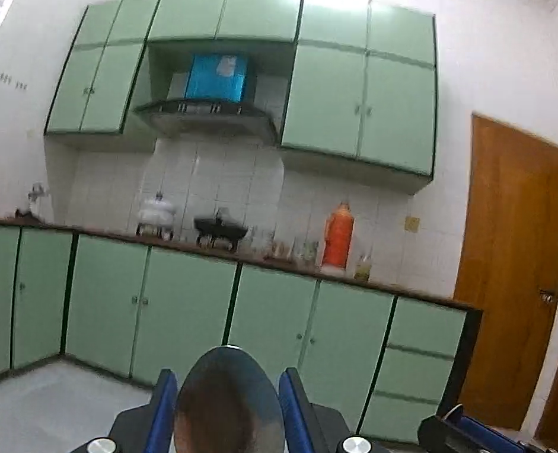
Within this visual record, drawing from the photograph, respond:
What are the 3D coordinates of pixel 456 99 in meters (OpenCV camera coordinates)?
(1.208, -0.892, 2.152)

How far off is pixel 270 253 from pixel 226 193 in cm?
63.5

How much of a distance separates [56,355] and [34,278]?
52.6cm

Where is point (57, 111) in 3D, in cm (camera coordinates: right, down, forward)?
(-137.6, -80.8, 195.1)

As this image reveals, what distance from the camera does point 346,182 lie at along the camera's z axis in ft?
7.123

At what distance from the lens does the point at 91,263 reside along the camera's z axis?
1.728m

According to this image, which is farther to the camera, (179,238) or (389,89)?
(179,238)

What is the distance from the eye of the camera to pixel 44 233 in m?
1.503

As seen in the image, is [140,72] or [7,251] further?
[140,72]

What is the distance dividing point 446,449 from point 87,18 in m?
2.819

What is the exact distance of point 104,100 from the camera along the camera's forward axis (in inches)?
75.27

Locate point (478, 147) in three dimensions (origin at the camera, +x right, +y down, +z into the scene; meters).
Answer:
(1.324, -0.565, 2.112)

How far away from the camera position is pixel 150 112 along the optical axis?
1879mm

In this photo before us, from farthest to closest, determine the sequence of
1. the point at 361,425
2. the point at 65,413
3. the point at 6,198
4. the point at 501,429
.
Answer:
1. the point at 501,429
2. the point at 6,198
3. the point at 361,425
4. the point at 65,413

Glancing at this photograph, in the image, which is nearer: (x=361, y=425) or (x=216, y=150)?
(x=361, y=425)

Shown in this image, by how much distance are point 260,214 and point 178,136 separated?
0.759 m

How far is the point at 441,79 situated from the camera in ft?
7.127

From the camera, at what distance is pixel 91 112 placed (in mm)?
1918

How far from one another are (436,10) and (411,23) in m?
0.791

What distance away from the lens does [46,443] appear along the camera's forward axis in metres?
0.932

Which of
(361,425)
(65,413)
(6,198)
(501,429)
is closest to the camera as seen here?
(65,413)

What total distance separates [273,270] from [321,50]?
1.198 m

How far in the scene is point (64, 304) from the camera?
1712 mm
